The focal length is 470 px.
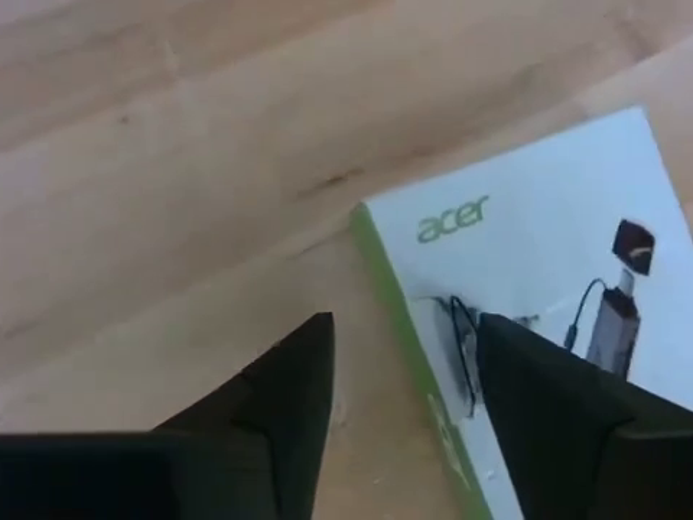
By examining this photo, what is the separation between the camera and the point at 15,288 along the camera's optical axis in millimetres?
101

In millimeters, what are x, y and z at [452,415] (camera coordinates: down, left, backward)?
(34, -23, -101)

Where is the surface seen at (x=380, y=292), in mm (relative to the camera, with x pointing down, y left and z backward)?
(8, -9, -117)

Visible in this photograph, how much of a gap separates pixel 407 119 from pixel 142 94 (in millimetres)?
65

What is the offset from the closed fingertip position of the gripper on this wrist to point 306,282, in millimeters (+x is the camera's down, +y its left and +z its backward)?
(-12, 25, -5)

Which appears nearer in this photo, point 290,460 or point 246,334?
point 290,460

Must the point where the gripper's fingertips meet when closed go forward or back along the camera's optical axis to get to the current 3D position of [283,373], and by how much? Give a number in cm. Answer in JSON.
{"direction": "back", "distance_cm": 3.3}

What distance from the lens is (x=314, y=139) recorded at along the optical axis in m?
0.118

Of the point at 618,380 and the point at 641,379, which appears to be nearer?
the point at 618,380

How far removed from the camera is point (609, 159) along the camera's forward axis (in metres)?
0.118

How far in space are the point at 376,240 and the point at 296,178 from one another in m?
0.026

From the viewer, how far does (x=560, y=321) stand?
10.8 cm

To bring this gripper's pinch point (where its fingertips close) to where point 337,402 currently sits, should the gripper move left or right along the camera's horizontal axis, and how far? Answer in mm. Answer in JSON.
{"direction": "left", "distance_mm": 18}

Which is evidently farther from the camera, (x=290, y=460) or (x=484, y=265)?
(x=484, y=265)

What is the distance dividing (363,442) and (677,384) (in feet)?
0.265

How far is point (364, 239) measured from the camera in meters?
0.114

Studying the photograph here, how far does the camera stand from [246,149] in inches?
4.49

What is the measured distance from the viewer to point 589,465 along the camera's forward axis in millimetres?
63

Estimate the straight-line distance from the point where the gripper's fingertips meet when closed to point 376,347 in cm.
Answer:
1.2

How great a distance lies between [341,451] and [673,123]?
0.462ft

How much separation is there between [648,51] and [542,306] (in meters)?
0.099

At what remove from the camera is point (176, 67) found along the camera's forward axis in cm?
11.3

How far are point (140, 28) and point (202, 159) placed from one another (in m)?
0.034

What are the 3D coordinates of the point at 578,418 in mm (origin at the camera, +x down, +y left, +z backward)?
(23, -33, -66)

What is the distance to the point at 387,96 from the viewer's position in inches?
4.85
